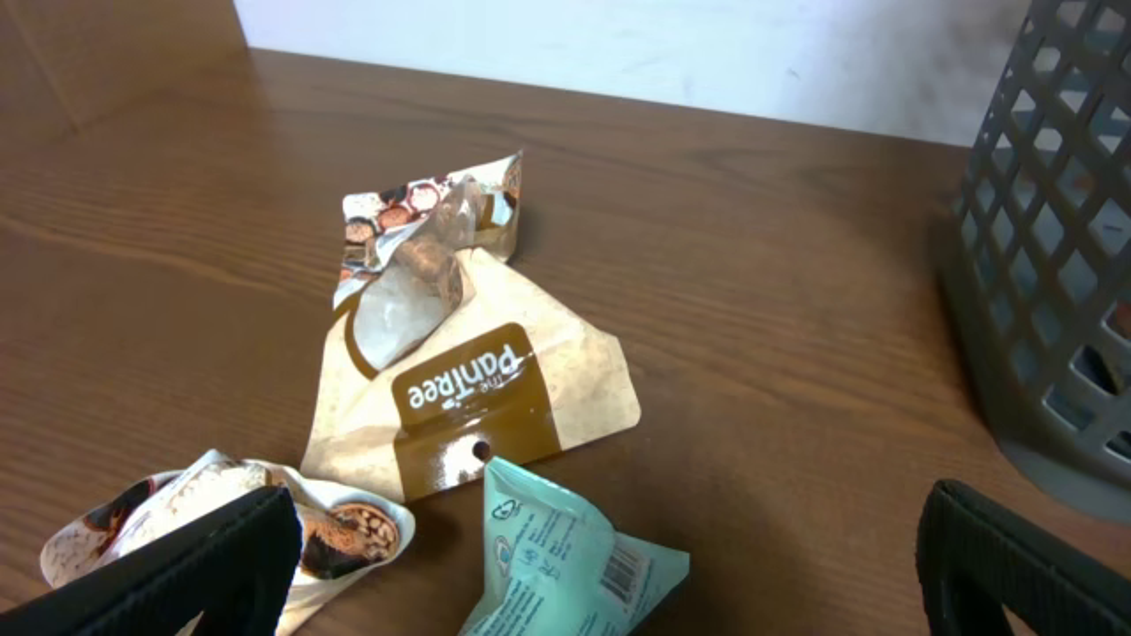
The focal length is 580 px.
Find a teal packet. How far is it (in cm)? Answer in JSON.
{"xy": [578, 580], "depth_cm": 18.4}
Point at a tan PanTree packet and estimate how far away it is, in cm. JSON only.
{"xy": [472, 373], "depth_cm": 26.3}
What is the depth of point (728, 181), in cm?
45.7
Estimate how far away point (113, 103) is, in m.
0.52
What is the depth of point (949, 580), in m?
0.08
